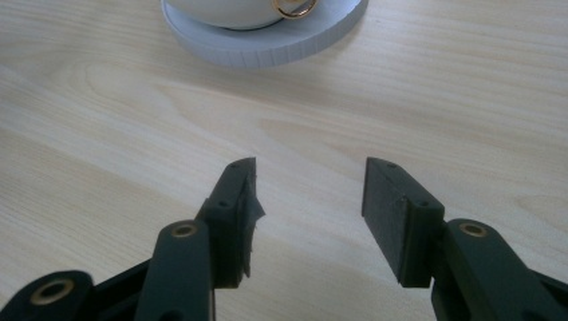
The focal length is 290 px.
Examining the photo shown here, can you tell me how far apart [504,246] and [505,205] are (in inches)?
4.36

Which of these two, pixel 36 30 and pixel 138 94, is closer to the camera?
pixel 138 94

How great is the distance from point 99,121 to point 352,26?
0.644ft

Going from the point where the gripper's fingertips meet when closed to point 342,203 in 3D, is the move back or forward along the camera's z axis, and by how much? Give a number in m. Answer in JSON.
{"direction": "forward", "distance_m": 0.048}

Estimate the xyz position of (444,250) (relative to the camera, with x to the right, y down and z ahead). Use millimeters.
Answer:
(38, 22, 69)

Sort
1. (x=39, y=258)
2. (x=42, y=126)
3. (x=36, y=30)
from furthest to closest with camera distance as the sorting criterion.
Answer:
1. (x=36, y=30)
2. (x=42, y=126)
3. (x=39, y=258)

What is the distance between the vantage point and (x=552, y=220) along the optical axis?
0.473ft

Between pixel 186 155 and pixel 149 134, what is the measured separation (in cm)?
3.4

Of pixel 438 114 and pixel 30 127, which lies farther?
pixel 30 127

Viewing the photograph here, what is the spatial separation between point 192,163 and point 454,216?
0.497 feet

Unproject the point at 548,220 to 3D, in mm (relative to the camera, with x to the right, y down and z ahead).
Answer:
(132, 30, 144)

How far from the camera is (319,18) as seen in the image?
20.6 centimetres

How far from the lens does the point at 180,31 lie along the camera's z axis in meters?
0.22

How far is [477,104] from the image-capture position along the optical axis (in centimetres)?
17.7

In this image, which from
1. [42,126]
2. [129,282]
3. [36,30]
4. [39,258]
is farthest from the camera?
[36,30]

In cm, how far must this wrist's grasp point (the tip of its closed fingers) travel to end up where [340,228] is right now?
5.6

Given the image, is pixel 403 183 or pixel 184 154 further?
pixel 184 154

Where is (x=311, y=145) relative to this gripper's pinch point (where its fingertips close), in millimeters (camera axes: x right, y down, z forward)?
(8, -16, 65)

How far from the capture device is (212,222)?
72 mm

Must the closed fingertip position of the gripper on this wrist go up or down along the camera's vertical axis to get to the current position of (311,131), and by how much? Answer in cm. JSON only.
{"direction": "up", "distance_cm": 2.4}

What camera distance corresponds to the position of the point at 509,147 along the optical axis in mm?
163

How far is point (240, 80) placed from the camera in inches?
8.14

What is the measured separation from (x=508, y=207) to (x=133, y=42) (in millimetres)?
284

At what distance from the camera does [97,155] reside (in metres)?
0.19

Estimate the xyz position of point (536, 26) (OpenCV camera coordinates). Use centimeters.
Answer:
(17.4, -9.3, 19.9)

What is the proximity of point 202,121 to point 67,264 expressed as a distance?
114 millimetres

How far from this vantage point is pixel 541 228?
0.14 metres
